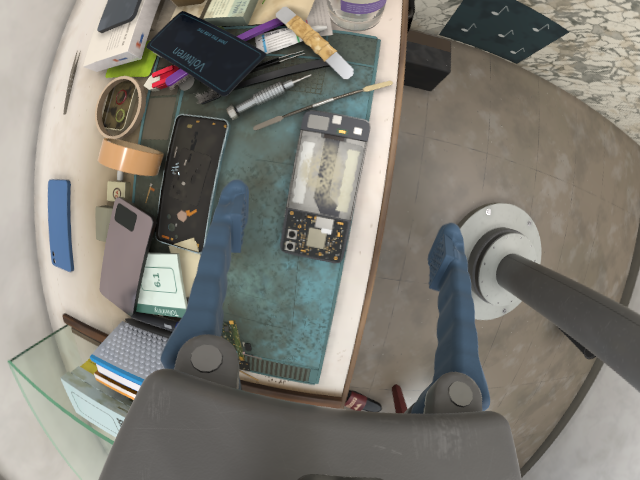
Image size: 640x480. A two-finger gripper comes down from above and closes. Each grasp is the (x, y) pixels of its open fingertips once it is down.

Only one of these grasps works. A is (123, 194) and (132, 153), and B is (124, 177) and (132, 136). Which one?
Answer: B

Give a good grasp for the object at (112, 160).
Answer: [[125, 178], [136, 137]]

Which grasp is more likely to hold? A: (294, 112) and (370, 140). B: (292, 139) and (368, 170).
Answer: B

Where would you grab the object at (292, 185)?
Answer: [[283, 180], [363, 196]]

